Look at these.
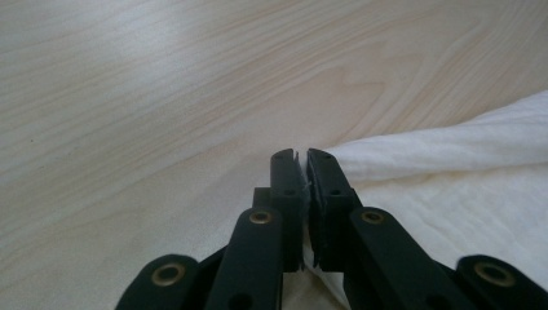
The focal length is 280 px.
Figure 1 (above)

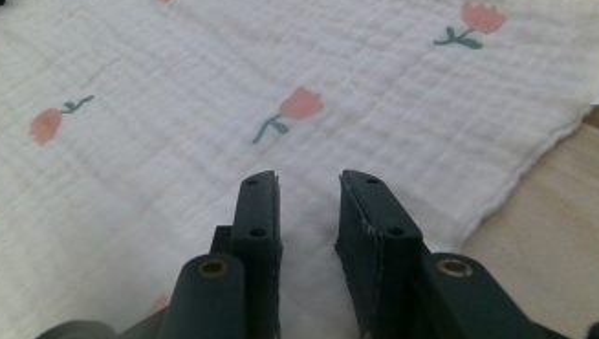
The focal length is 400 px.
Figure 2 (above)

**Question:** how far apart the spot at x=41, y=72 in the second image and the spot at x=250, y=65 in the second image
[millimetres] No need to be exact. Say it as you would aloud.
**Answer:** Ninety-nine millimetres

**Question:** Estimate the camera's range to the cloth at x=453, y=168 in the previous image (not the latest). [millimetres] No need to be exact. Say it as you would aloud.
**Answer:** One hundred fifteen millimetres

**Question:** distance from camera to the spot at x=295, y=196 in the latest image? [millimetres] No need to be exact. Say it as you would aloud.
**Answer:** One hundred twenty-two millimetres

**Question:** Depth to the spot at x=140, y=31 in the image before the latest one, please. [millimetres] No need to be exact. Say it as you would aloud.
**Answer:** One hundred fifty-four millimetres

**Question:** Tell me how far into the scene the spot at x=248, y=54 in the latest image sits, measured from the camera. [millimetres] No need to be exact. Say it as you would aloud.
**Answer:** One hundred sixty-three millimetres

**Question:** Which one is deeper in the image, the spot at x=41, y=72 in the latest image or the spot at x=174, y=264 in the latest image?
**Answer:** The spot at x=41, y=72 in the latest image

